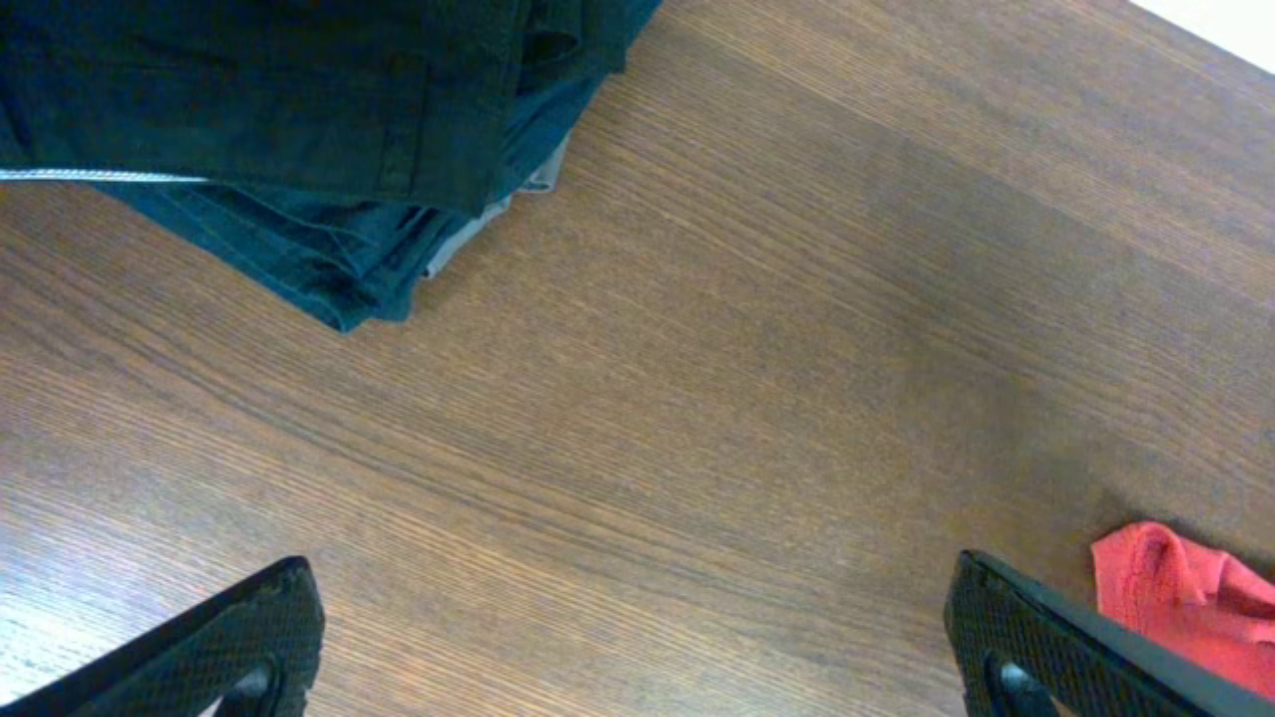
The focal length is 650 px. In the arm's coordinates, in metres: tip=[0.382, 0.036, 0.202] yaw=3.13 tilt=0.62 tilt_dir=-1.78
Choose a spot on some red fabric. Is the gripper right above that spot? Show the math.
Red fabric: pixel (1180, 590)
Where the gripper would land: (573, 501)
Error right in the image ≈ 0.311 m
Error up in the image ≈ -0.045 m
Image right, in the arm's axes = (cos(yaw), sin(yaw)) = (cos(3.13), sin(3.13)) = (-1.000, 0.012)
Image up, in the arm's axes = (-sin(yaw), cos(yaw)) = (-0.012, -1.000)
Move = error right × image right + error up × image up = 0.311 × (-1.000, 0.012) + (-0.045) × (-0.012, -1.000) = (-0.310, 0.049) m
New position = tip + move = (0.382, 0.036) + (-0.310, 0.049) = (0.072, 0.085) m
Length of the move = √((-0.310)² + 0.049²) = 0.314 m
Lined up (within 0.02 m)? 0.314 ≥ 0.02, so no
